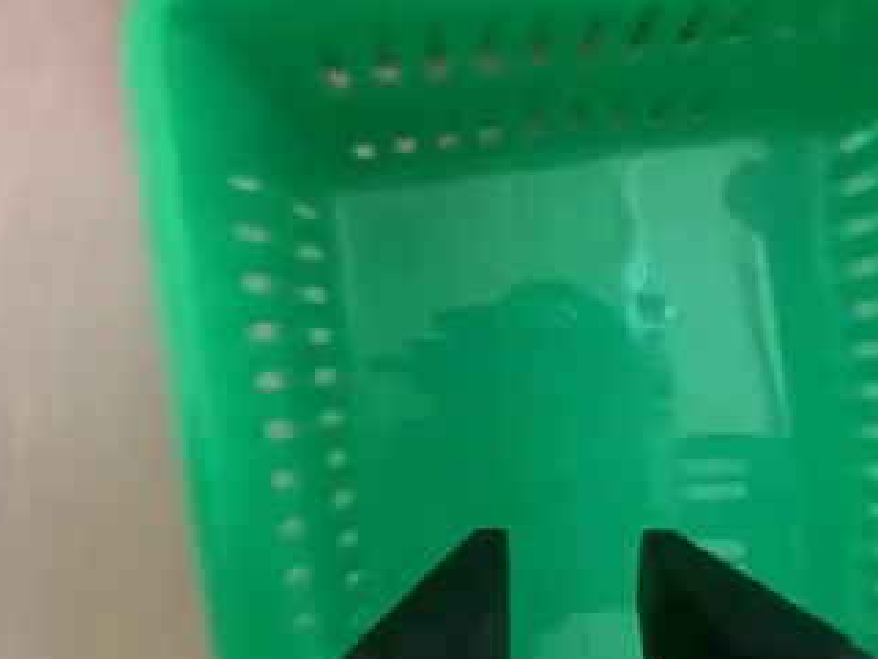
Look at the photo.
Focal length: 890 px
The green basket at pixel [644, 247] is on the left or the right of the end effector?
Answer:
Right.
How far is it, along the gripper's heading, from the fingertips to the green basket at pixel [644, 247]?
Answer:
3.2 in.
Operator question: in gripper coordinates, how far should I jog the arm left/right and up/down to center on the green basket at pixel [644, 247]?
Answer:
Right by 0.8 in and up by 1.2 in.
